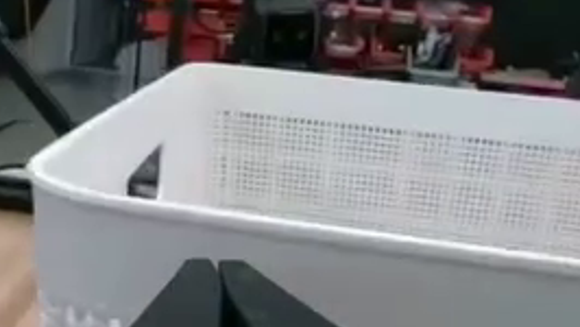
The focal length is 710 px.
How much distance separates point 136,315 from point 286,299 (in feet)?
0.193

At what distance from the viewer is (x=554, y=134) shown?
0.408 m

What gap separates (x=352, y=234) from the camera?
13.0 centimetres

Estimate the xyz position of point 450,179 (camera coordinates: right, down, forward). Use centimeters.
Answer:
(8.5, 0.9, 41.2)

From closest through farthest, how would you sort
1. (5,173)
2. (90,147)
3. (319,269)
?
(319,269)
(90,147)
(5,173)

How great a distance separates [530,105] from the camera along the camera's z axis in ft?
1.330

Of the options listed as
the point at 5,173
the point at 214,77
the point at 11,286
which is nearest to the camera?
the point at 214,77

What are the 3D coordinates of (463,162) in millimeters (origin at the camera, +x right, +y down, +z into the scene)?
(91, -1, 410)

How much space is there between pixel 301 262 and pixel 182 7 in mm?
2413

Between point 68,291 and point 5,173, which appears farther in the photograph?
point 5,173

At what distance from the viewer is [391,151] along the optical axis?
409mm

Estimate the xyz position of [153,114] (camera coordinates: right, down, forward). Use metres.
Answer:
(-0.055, -0.020, 0.276)

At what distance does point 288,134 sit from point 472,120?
0.320 ft

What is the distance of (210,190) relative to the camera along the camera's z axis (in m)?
0.403

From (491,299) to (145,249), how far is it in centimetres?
6.3

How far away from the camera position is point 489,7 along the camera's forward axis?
2.153 metres

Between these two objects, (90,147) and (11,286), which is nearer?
(90,147)

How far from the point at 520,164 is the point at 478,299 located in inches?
11.50

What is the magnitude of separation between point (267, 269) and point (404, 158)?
11.21 inches

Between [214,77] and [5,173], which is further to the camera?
[5,173]

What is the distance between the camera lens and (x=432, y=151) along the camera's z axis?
1.342 ft

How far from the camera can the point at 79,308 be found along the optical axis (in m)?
0.138

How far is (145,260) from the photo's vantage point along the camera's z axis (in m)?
0.133
